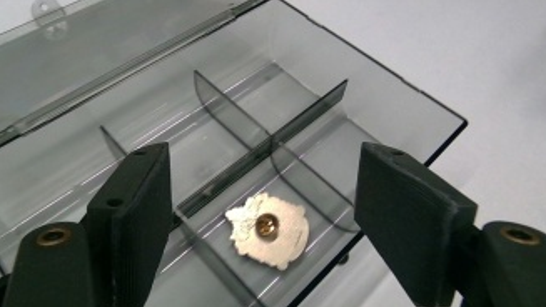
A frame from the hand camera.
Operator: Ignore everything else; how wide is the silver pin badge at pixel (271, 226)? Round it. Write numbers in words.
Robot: Four centimetres.
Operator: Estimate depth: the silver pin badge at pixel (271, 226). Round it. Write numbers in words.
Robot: Seventeen centimetres.
